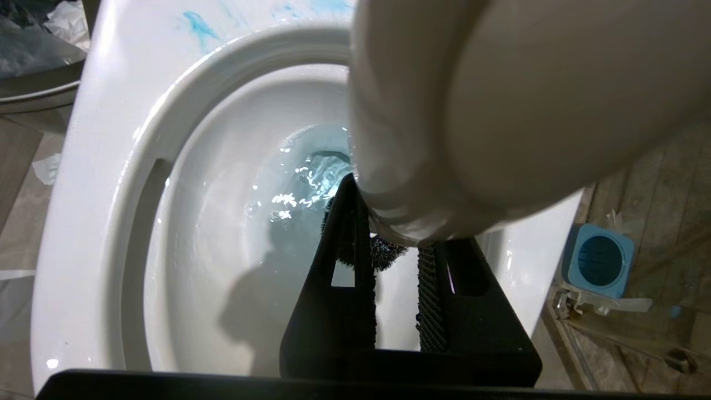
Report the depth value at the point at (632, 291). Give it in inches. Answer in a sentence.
Seen from the camera, the point at (632, 291) lies at a depth of 26 in.
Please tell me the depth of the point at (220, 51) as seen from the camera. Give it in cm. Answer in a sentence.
The z-distance from the camera to the point at (220, 51) is 26 cm.
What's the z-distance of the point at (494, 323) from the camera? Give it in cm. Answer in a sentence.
From where the picture was taken, the point at (494, 323) is about 8 cm away.
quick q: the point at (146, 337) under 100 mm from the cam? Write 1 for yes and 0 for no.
0
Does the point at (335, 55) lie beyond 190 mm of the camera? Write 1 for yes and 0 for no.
1
